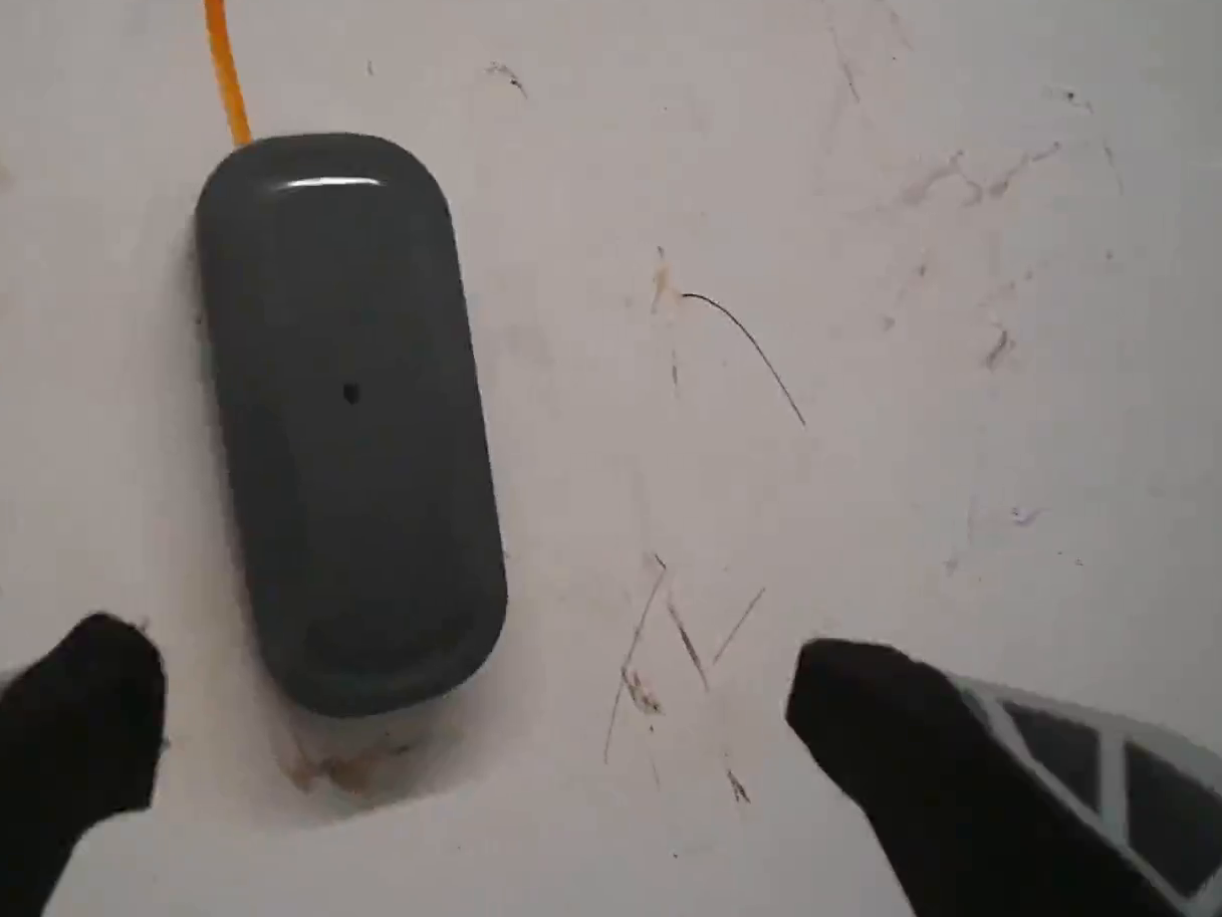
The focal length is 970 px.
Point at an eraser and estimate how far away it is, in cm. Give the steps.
Position in the image: (350, 419)
Opposite edges: (302, 134), (395, 715)
Apparent size = √((395 - 302)² + (715 - 134)²) = 588 px
Actual size ≈ 12.6 cm
Distance from the camera = focal length × actual size / apparent size = 970 × 12.6 / 588 = 20.8 cm
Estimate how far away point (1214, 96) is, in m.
0.444
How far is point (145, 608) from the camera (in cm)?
20.6
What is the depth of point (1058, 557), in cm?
35.5
